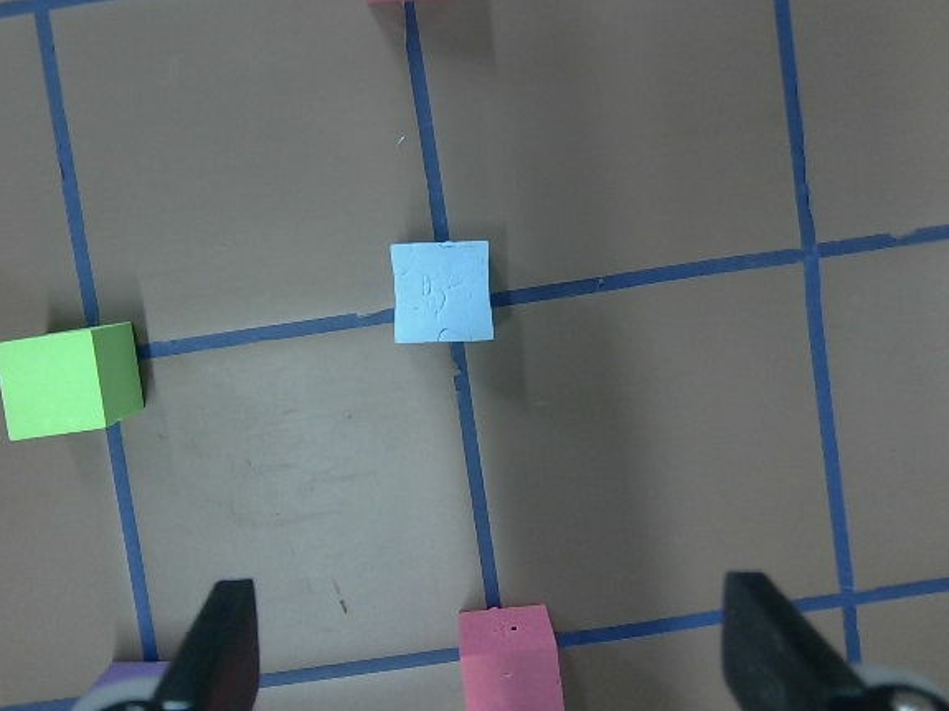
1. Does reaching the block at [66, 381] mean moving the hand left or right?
Left
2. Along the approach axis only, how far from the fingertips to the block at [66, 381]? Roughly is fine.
Approx. 297 mm
